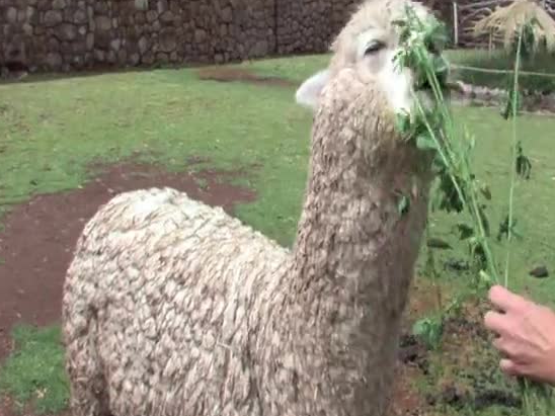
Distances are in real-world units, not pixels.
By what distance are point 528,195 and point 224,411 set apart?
5.26 metres

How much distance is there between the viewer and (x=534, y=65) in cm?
1190

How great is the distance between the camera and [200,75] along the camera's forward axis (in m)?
12.6

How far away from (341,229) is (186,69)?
11695mm

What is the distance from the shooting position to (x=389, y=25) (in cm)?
208

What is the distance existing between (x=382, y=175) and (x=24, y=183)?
4.93 m

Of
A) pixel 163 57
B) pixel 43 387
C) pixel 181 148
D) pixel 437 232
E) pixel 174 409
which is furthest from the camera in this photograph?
pixel 163 57

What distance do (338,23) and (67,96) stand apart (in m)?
9.78

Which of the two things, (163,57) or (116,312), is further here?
(163,57)

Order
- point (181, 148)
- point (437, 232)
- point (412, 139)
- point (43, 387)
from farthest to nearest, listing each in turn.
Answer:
1. point (181, 148)
2. point (437, 232)
3. point (43, 387)
4. point (412, 139)

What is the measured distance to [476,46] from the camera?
19.0m

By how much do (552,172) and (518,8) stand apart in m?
5.98

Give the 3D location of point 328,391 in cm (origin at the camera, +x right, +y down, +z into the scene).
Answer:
(11, 41, 217)

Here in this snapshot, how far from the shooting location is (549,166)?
8290 mm

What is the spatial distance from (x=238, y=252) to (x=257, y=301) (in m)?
0.27

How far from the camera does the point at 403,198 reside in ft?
6.58

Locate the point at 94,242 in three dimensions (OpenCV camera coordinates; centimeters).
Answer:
(-56, 11, 301)

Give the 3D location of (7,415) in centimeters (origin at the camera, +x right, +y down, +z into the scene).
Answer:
(-113, 87, 409)

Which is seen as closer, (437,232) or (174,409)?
(174,409)

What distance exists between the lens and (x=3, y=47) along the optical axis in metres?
11.8

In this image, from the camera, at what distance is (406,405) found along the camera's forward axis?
4.21 meters

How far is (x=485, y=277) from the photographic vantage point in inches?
79.5

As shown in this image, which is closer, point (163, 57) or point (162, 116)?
point (162, 116)
